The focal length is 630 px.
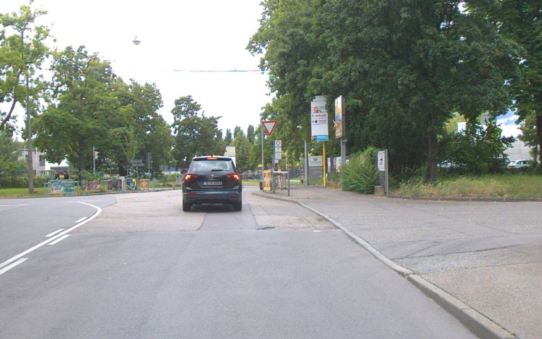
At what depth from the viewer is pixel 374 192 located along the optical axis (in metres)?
24.2

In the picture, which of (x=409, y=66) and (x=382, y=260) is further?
(x=409, y=66)

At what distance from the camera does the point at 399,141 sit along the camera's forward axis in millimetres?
26677

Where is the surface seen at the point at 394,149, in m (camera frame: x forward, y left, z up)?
(26.26, -5.18, 0.78)

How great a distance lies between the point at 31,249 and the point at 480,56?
16.0m

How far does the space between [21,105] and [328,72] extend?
26.8 m

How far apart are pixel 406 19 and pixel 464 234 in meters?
11.6

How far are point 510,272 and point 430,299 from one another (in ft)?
3.99

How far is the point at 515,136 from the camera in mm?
36697

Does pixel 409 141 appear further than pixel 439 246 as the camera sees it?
Yes

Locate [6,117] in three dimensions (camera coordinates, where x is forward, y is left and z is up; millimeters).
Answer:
(45006, 19193, 3578)

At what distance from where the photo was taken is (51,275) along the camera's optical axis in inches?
345

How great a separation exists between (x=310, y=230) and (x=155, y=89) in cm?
6440

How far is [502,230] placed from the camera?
11600 millimetres

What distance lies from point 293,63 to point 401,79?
53.2 feet

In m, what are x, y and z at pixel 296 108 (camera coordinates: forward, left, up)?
(41.02, -1.64, 3.85)

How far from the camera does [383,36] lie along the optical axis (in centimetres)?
2221

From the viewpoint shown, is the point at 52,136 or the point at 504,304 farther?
the point at 52,136

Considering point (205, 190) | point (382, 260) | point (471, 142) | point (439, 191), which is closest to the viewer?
point (382, 260)

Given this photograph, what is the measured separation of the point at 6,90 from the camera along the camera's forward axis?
139 feet

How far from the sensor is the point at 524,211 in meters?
15.6

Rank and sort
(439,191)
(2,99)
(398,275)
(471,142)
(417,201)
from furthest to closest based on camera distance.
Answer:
(2,99)
(471,142)
(439,191)
(417,201)
(398,275)

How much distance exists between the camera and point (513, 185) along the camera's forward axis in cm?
2327
